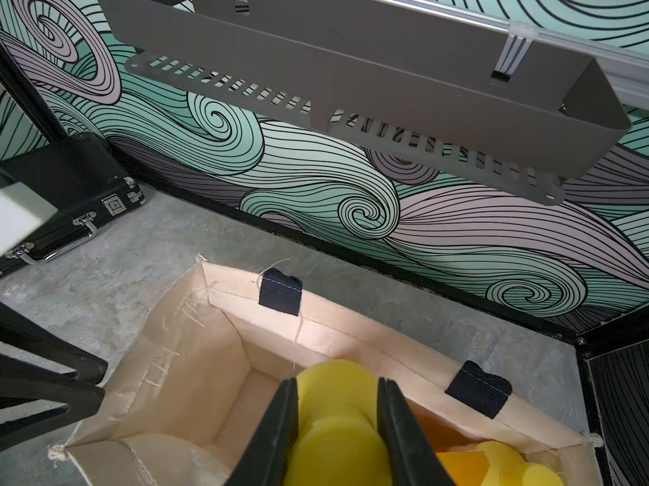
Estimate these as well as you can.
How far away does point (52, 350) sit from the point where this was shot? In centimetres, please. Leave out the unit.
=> 18.4
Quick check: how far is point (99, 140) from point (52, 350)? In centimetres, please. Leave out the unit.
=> 58.3
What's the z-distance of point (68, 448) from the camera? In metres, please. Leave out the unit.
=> 0.179
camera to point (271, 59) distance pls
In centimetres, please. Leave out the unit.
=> 20.5
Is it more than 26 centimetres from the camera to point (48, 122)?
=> yes
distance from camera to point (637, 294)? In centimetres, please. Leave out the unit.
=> 40.7
